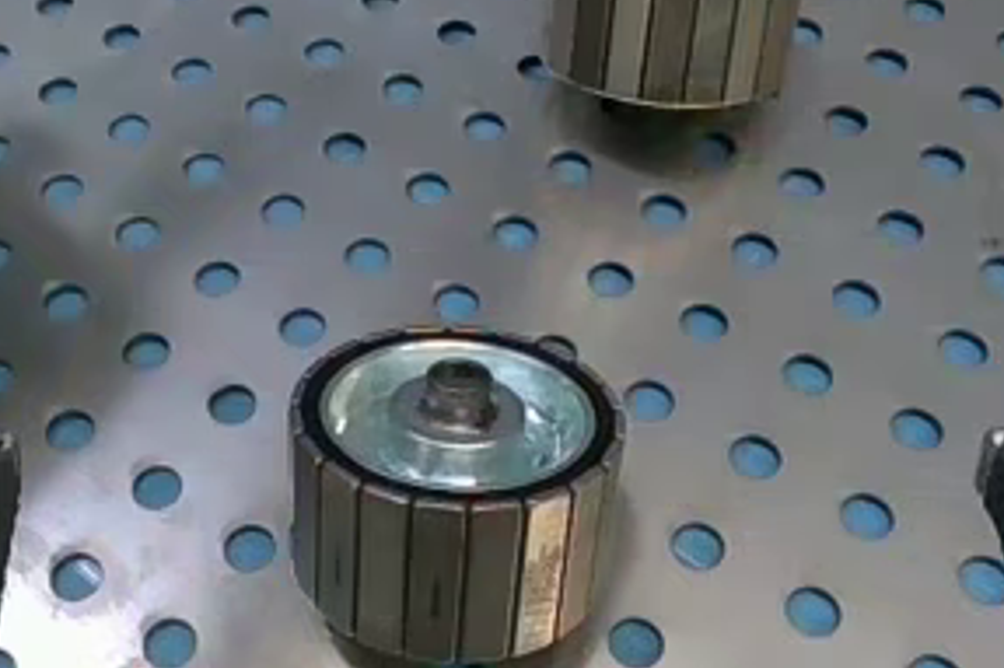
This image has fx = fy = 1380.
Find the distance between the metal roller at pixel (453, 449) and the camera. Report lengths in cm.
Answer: Close to 14.2 centimetres.
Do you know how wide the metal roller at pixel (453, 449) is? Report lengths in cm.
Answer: I'd estimate 3.3 centimetres.
